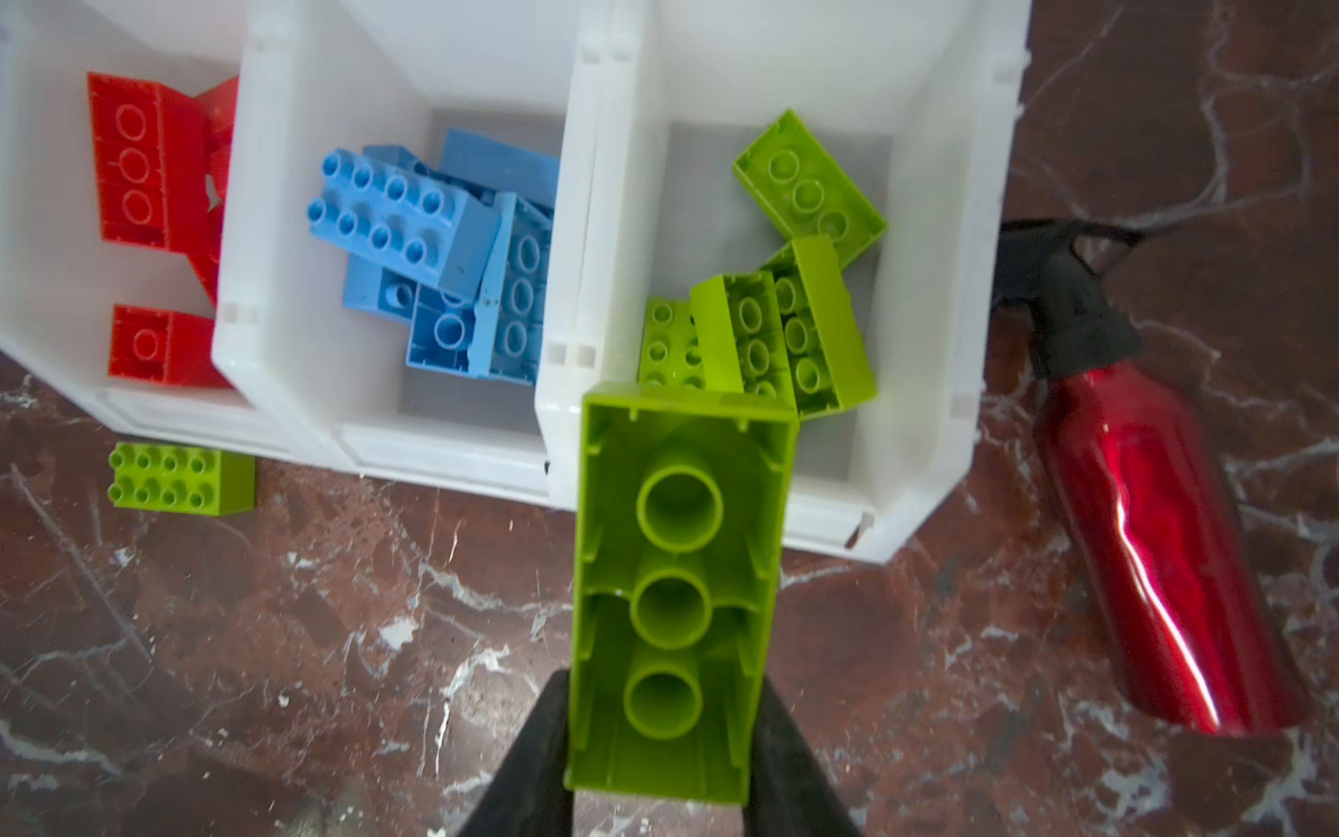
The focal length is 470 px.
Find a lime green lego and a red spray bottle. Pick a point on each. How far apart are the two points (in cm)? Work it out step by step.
Lime green lego: at (681, 431), depth ≈ 7.6 cm
Red spray bottle: at (1206, 669), depth ≈ 15.7 cm
Offset in the image plane ≈ 19.5 cm
Depth offset = 15.7 − 7.6 = 8.1 cm
Total distance = √(offset in the image plane² + depth offset²) = √(19.5² + 8.1²) = 21.1 cm
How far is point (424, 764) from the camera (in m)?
0.244
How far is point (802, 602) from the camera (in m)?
0.217
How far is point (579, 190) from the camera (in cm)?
14.8
